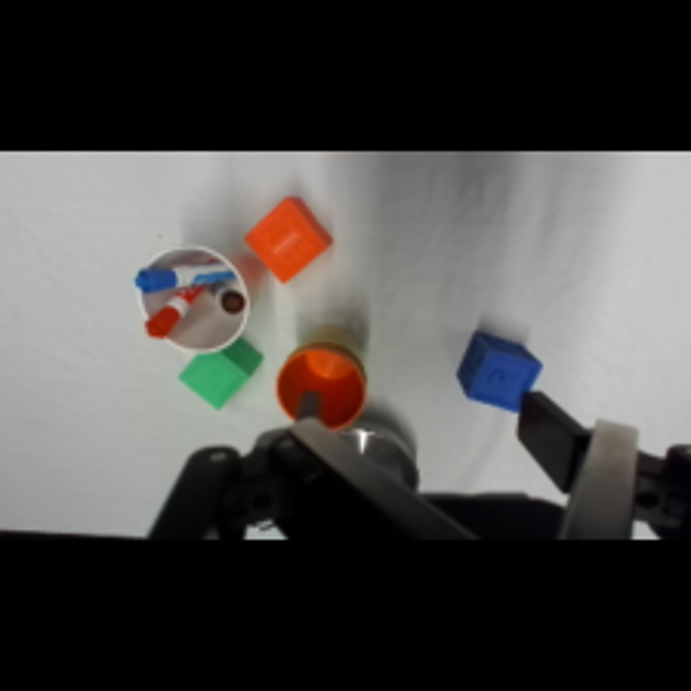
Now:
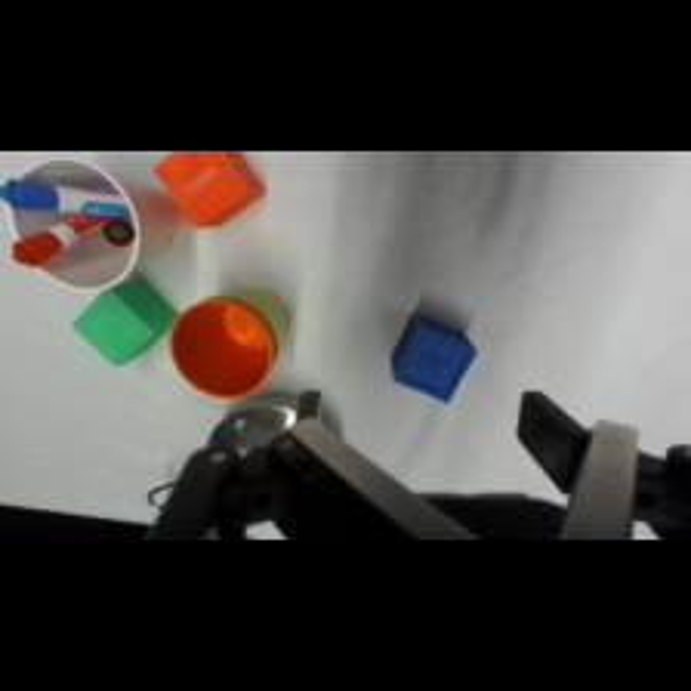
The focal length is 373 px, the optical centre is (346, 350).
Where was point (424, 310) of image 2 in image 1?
[485, 329]
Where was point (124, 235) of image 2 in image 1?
[237, 304]
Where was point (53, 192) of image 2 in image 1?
[172, 273]
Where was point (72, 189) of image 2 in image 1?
[185, 267]
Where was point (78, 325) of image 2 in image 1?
[184, 377]
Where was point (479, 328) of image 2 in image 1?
[537, 340]
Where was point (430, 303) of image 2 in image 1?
[490, 323]
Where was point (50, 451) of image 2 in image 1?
[154, 486]
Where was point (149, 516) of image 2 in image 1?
hidden
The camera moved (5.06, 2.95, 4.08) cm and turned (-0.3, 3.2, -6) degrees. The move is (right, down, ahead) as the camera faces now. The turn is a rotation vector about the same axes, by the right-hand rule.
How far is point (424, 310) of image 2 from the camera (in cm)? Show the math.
In image 1: (485, 329)
Lens distortion: small
Without the rotation = (485, 329) rotated by (0.3, -3.2, 6) degrees = (463, 341)
Shift in x = 463 − 424 = 39 px
Pixels from centre = 463 − 346 = 117 px
Depth = (focal length × move right − pixels from centre × move ahead) / shift = (373 × 5.06 − 117 × 4.08) / 39 = (1887.38 − 477.36) / 39 = 1410.02 / 39 = 36.2 cm
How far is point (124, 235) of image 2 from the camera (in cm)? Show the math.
In image 1: (237, 304)
Lens distortion: small
Without the rotation = (237, 304) rotated by (0.3, -3.2, 6) degrees = (220, 289)
Shift in x = 220 − 124 = 96 px
Pixels from centre = 220 − 346 = -126 px
Depth = (focal length × move right − pixels from centre × move ahead) / shift = (373 × 5.06 − (-126) × 4.08) / 96 = (1887.38 − (-514.08)) / 96 = 2401.46 / 96 = 25.0 cm
